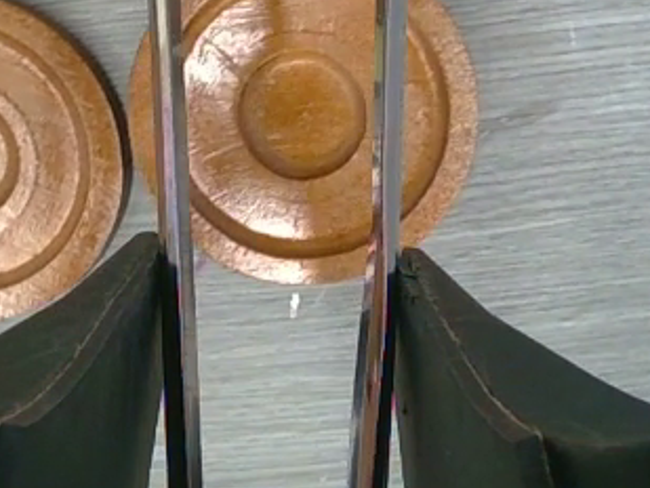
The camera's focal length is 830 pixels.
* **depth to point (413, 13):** 9.6 inches
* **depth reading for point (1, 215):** 10.5 inches
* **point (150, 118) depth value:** 10.0 inches
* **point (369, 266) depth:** 10.7 inches
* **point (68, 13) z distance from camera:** 10.1 inches
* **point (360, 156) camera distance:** 10.2 inches
